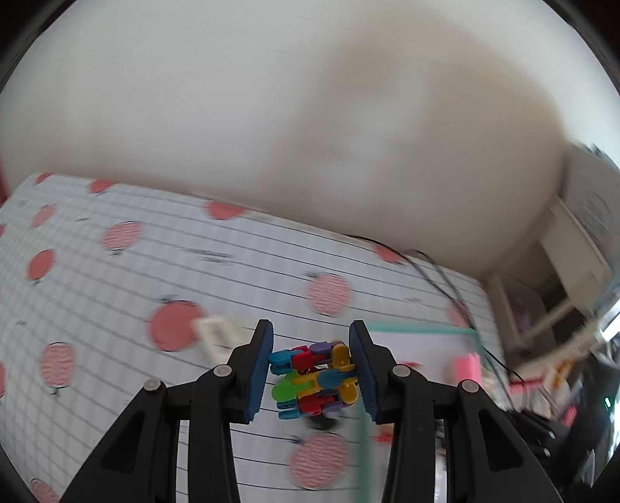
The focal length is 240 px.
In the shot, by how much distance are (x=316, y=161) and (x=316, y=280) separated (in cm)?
20.5

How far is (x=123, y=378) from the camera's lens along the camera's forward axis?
0.173 meters

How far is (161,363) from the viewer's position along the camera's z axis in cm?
20.1

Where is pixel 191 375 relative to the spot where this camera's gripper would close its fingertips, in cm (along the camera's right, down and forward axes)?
(-12.2, 7.9, 7.5)

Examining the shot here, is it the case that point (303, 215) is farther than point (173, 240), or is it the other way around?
point (303, 215)

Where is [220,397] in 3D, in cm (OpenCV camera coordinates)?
(-2.7, 4.1, 6.2)

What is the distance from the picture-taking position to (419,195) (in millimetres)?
404

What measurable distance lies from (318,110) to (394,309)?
32.7 centimetres

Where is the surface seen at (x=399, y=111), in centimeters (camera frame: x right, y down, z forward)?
(14.1, -24.0, 29.3)

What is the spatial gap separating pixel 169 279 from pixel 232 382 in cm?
24.6

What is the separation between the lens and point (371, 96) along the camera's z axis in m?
0.282

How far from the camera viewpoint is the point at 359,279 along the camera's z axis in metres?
0.353

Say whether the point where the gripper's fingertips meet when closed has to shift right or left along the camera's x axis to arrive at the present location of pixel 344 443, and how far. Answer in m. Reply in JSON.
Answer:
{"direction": "right", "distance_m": 0.038}

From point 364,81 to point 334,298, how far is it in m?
0.324

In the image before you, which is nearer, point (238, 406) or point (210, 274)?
point (238, 406)

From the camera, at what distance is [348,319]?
0.998 ft

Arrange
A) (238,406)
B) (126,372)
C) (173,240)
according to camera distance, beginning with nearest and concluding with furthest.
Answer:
1. (238,406)
2. (126,372)
3. (173,240)

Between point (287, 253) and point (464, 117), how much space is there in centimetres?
37.3

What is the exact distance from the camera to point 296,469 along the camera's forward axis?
17.2 centimetres

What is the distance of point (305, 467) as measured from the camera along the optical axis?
0.575ft

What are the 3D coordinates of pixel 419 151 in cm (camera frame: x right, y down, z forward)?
(18.7, -19.5, 33.9)

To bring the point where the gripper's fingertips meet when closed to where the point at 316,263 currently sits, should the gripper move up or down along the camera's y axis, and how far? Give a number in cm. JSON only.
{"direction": "up", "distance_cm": 3.8}

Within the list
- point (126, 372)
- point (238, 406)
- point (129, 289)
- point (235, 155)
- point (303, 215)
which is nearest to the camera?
point (238, 406)

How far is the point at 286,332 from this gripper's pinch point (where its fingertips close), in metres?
0.148

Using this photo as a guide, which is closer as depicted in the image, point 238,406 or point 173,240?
point 238,406

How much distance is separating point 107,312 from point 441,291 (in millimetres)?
522

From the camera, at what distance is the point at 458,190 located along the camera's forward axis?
1.246ft
